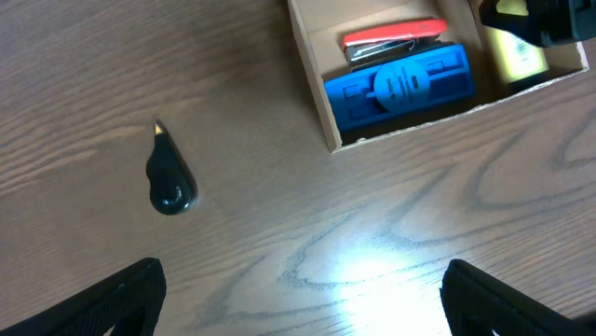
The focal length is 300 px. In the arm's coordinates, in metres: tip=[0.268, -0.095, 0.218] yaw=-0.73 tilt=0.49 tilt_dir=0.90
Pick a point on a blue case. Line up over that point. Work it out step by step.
Blue case: pixel (423, 80)
Going straight down, the gripper lands at: (306, 207)
Gap right in the image ≈ 0.112 m
Gap up in the image ≈ 0.126 m
Image right, in the arm's axes = (cos(yaw), sin(yaw)) = (cos(-0.73), sin(-0.73)) = (0.745, -0.667)
Image up, in the arm's axes = (-sin(yaw), cos(yaw)) = (0.667, 0.745)
Move = gap right × image right + gap up × image up = 0.112 × (0.745, -0.667) + 0.126 × (0.667, 0.745) = (0.167, 0.019) m
Goal = tip + move = (0.268, -0.095) + (0.167, 0.019) = (0.435, -0.076) m
Length of the move = √(0.167² + 0.019²) = 0.168 m
Lined up before the move (within 0.02 m)? 0.168 ≥ 0.02, so no
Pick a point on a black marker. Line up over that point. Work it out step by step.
Black marker: pixel (172, 192)
Going straight down, the gripper lands at: (306, 207)
Gap right in the image ≈ -0.137 m
Gap up in the image ≈ 0.014 m
Image right, in the arm's axes = (cos(yaw), sin(yaw)) = (cos(-0.73), sin(-0.73)) = (0.745, -0.667)
Image up, in the arm's axes = (-sin(yaw), cos(yaw)) = (0.667, 0.745)
Move = gap right × image right + gap up × image up = -0.137 × (0.745, -0.667) + 0.014 × (0.667, 0.745) = (-0.093, 0.102) m
Goal = tip + move = (0.268, -0.095) + (-0.093, 0.102) = (0.175, 0.007) m
Length of the move = √((-0.093)² + 0.102²) = 0.138 m
Lined up before the move (within 0.02 m)? 0.138 ≥ 0.02, so no
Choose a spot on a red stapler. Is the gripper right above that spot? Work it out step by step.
Red stapler: pixel (375, 42)
Going straight down, the gripper lands at: (306, 207)
Gap right in the image ≈ 0.068 m
Gap up in the image ≈ 0.167 m
Image right, in the arm's axes = (cos(yaw), sin(yaw)) = (cos(-0.73), sin(-0.73)) = (0.745, -0.667)
Image up, in the arm's axes = (-sin(yaw), cos(yaw)) = (0.667, 0.745)
Move = gap right × image right + gap up × image up = 0.068 × (0.745, -0.667) + 0.167 × (0.667, 0.745) = (0.162, 0.079) m
Goal = tip + move = (0.268, -0.095) + (0.162, 0.079) = (0.430, -0.016) m
Length of the move = √(0.162² + 0.079²) = 0.180 m
Lined up (within 0.02 m)? 0.180 ≥ 0.02, so no
